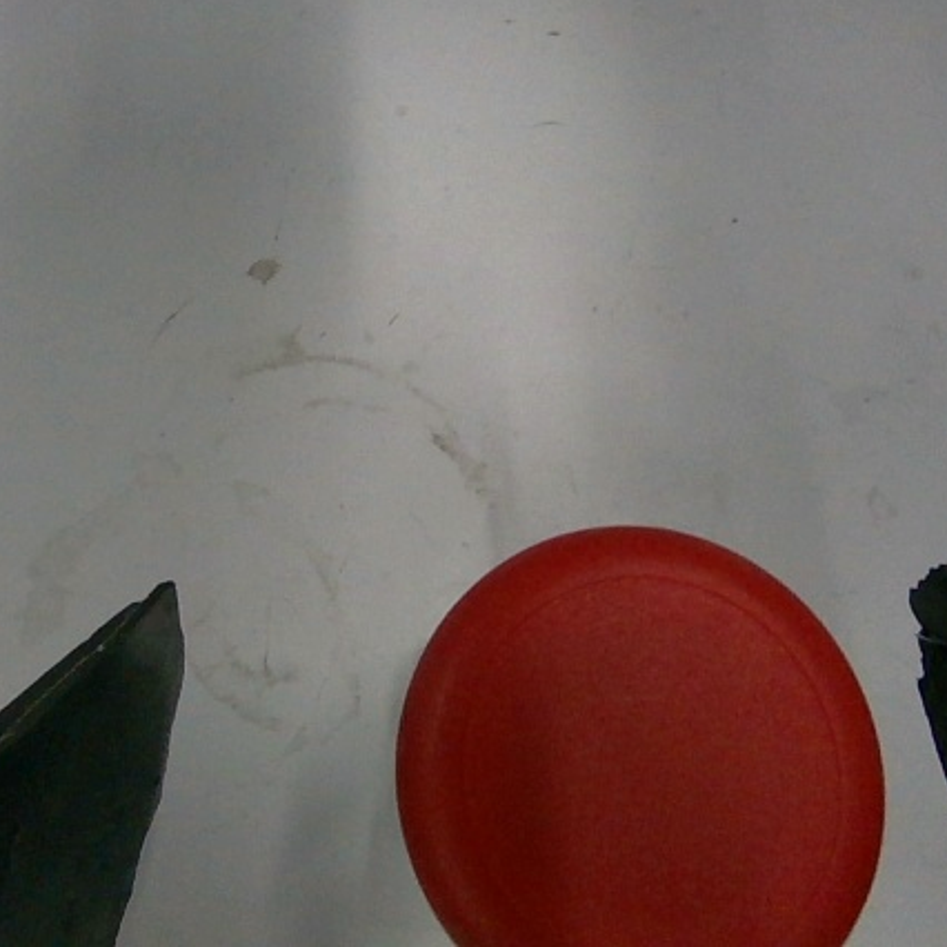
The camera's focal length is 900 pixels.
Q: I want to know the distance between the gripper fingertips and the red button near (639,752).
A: Approx. 0.028 m
